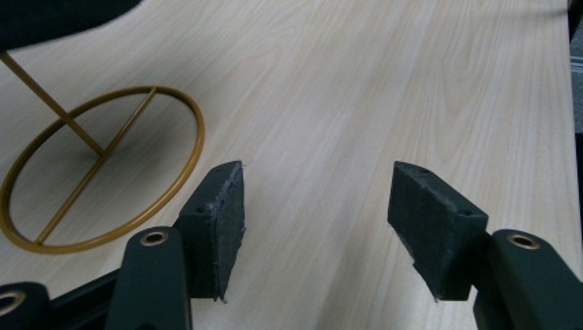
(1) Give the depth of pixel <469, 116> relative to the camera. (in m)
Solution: approx. 0.207 meters
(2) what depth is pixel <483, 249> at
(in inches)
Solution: approx. 2.8 inches
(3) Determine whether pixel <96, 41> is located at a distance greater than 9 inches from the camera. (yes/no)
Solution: yes
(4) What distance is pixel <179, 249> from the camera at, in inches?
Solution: approx. 2.6 inches
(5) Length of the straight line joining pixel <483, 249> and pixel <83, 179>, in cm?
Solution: approx. 25.4 centimeters
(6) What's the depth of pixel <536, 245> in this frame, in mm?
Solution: approx. 65 millimeters
